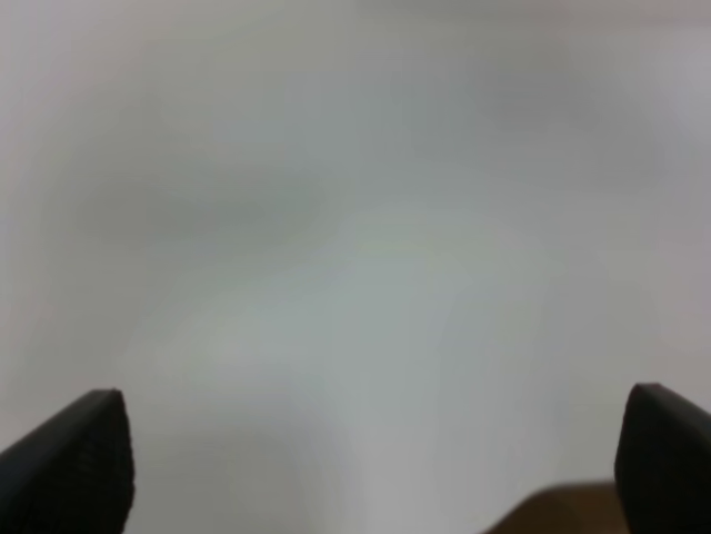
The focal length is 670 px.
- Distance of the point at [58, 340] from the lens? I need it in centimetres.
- 36.6 centimetres.
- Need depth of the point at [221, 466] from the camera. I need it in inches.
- 13.9 inches.
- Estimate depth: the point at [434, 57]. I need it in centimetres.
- 38.4 centimetres.
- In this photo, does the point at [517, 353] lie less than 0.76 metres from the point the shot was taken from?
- Yes.
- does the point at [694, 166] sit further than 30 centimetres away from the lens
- Yes.
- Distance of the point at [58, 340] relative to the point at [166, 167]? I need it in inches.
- 4.3 inches.
